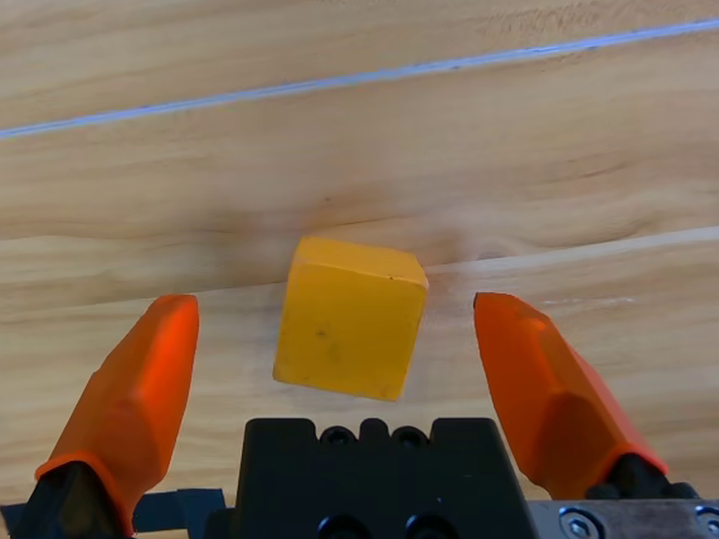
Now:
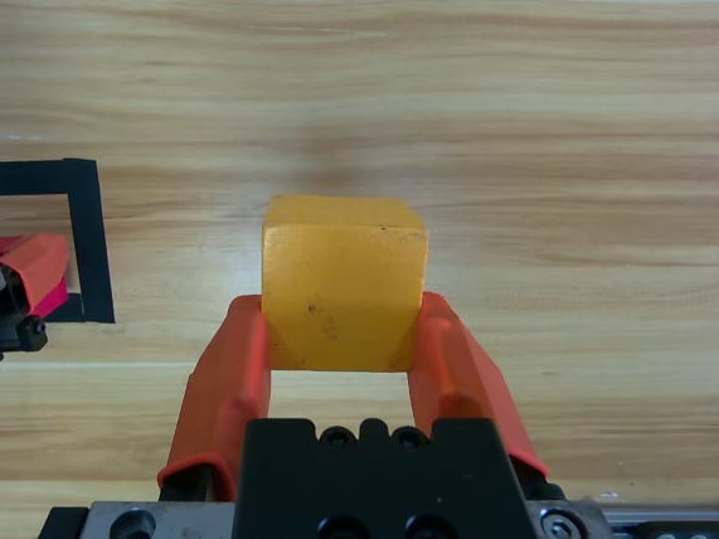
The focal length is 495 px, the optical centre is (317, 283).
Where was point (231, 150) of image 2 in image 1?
hidden
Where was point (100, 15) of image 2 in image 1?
[212, 317]
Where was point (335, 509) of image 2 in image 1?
on the gripper
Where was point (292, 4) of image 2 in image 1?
[495, 274]
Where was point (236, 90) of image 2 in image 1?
[413, 390]
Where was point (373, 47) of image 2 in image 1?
[617, 317]
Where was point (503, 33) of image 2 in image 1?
out of view
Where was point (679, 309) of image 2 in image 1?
out of view
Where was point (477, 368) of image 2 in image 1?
on the gripper
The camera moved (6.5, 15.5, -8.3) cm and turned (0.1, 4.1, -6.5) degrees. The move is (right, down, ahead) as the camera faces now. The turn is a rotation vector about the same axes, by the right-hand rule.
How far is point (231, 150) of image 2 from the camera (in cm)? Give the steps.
Match in image 1: hidden, so can't triangulate
Estimated depth ~ 28.7 cm
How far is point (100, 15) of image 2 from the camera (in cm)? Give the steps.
Match in image 1: (212, 317)
Lens distortion: small
Without the rotation = (212, 317) rotated by (-0.1, -4.1, 6.5) degrees = (171, 304)
Shift in y = 304 - 15 = 289 px
Pixels from centre = 304 - 283 = 21 px
Depth = (focal length * move down - pixels from centre * move ahead) / shift = (495 * 15.5 - 21 * (-8.3)) / 289 = (7672.5 - (-174.3)) / 289 = 7846.8 / 289 = 27.2 cm
